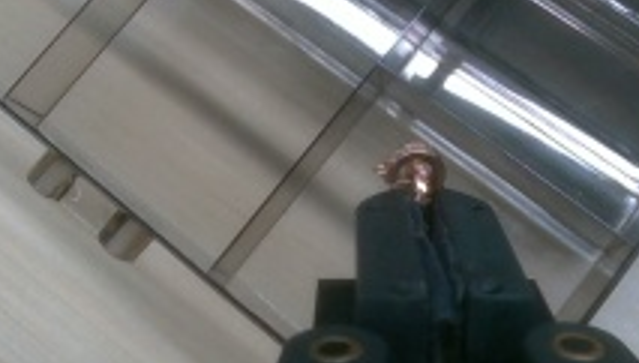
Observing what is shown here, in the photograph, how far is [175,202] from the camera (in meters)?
0.24

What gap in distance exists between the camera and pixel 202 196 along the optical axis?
0.24 m

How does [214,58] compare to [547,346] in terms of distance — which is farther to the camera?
[214,58]

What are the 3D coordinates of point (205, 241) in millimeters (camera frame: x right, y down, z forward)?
(-40, 22, 236)

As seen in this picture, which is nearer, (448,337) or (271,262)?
(448,337)

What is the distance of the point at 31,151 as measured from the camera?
253 mm

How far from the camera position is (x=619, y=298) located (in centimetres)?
22.0

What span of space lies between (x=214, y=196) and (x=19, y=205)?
0.07 metres

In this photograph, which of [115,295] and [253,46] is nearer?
[115,295]

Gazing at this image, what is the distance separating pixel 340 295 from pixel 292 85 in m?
0.17

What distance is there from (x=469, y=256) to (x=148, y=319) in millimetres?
169

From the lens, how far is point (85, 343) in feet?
0.76

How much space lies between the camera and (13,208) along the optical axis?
0.25 m

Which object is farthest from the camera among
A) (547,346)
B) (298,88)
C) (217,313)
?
(298,88)

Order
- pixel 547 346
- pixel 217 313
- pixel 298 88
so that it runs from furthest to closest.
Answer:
pixel 298 88, pixel 217 313, pixel 547 346

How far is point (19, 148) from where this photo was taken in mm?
254

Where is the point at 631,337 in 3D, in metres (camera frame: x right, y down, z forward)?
(0.107, 0.054, 0.216)

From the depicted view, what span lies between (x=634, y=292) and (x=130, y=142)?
191 mm

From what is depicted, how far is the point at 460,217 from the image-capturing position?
10.1 centimetres

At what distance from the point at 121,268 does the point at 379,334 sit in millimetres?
177

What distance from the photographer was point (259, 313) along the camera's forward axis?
226 millimetres

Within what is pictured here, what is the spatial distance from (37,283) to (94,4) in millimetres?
112

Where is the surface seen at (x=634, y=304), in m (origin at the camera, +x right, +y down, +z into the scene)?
(0.109, 0.043, 0.219)
